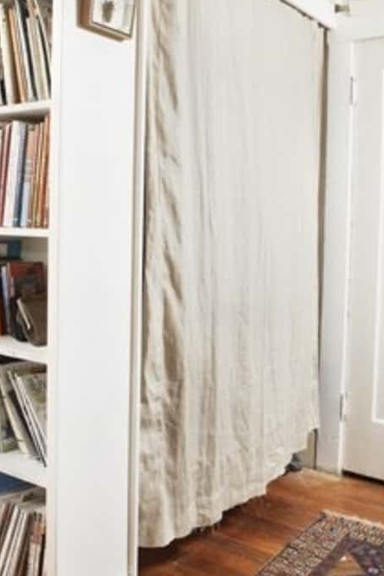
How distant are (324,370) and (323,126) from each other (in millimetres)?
1128

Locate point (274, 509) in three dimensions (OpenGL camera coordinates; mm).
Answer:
(326, -885, -2739)

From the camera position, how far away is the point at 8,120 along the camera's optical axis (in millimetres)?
1827

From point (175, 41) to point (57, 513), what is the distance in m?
1.38

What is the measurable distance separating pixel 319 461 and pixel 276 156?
148 cm

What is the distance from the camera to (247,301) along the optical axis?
2422 millimetres

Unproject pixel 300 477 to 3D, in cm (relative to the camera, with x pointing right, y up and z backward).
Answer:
(49, -86, -309)

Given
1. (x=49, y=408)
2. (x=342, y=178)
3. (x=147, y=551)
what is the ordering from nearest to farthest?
(x=49, y=408), (x=147, y=551), (x=342, y=178)

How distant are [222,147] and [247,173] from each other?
190 millimetres

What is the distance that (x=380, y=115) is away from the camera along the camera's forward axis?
9.40 ft

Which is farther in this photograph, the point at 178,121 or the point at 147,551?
the point at 147,551

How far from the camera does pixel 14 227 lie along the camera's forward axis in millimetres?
1706

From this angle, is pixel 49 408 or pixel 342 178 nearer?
pixel 49 408

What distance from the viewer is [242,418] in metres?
2.43

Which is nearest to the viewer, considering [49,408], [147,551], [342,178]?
[49,408]

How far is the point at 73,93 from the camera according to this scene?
1587 millimetres

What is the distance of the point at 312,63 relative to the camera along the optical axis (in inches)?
111

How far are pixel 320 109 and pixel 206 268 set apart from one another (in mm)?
1189

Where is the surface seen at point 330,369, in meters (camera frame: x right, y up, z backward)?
(0.63, -0.37, -3.07)

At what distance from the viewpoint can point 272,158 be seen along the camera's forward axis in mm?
2538

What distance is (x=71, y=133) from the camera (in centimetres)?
160

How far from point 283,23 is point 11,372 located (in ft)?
5.64

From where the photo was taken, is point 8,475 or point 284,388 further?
point 284,388
